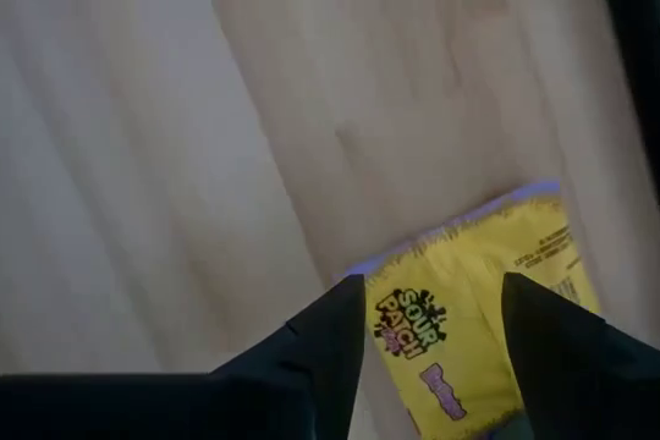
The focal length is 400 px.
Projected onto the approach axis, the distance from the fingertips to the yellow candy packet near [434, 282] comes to 19 millimeters.
